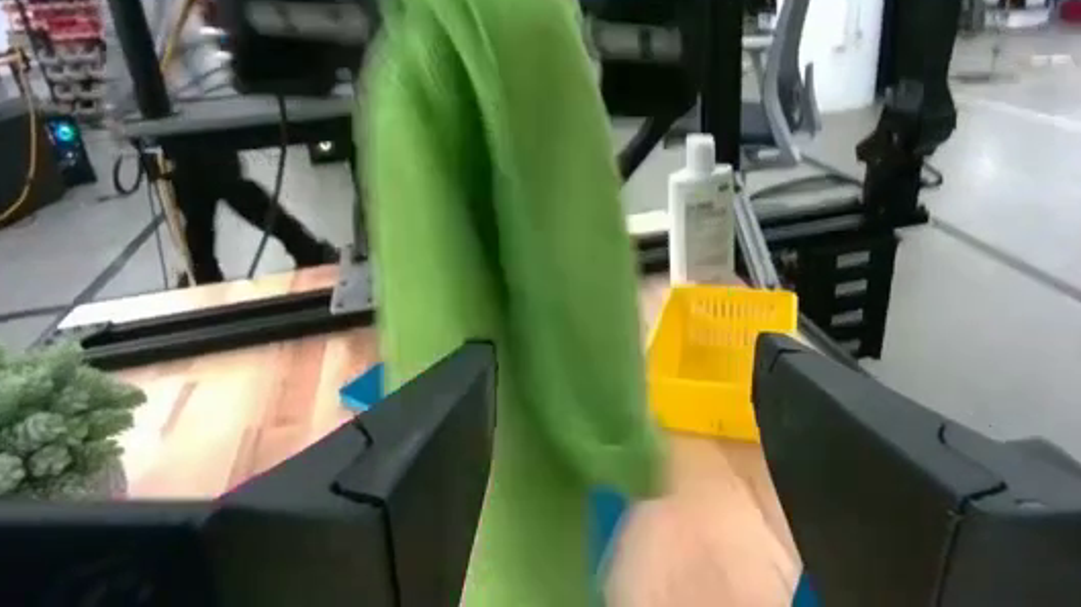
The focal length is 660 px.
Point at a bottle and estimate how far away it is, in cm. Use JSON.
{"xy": [701, 238], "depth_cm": 64.5}
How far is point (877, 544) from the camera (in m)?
0.072
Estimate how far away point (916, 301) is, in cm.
255.4
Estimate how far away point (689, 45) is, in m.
0.271
